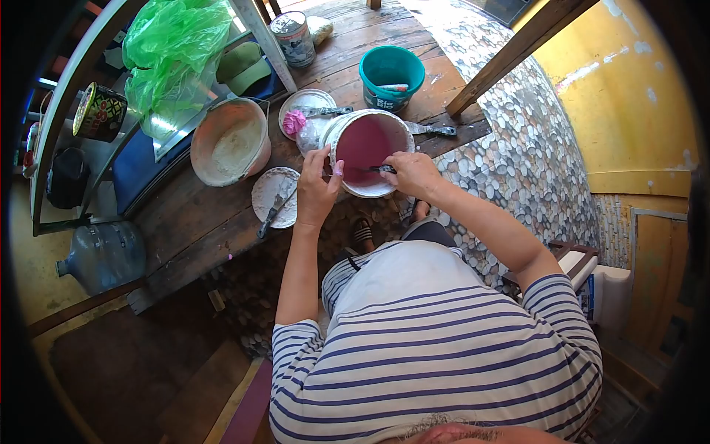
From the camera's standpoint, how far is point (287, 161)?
64.0 cm

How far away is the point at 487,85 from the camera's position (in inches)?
16.26

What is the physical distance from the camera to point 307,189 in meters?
0.387

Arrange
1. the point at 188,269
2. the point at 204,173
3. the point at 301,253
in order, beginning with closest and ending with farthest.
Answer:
the point at 301,253 → the point at 204,173 → the point at 188,269

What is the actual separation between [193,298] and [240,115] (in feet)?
4.792

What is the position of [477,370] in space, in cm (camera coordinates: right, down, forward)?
(11.6, 14.8, 16.6)

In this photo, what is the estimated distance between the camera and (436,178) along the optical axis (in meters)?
0.387

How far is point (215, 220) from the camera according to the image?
65.4 cm

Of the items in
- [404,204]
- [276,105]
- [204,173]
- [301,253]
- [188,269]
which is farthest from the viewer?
[404,204]

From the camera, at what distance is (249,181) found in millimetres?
639

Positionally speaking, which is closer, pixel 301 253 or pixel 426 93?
pixel 301 253

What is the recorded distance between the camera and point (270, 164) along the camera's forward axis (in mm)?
641

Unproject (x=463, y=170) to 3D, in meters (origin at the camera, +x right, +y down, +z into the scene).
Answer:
(0.676, -0.331, 1.354)

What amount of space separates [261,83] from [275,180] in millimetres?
328

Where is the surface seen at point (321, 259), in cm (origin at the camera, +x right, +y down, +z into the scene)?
(-23.9, 24.4, 140.6)

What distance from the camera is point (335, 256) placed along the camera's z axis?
1354mm

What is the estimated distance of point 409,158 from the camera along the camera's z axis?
413 millimetres

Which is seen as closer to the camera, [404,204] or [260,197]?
[260,197]

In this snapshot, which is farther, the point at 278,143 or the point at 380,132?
the point at 278,143

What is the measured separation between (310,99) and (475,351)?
72.4 centimetres

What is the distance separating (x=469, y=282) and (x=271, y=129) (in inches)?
25.89

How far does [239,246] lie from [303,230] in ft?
1.300

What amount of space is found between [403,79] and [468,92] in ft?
0.662
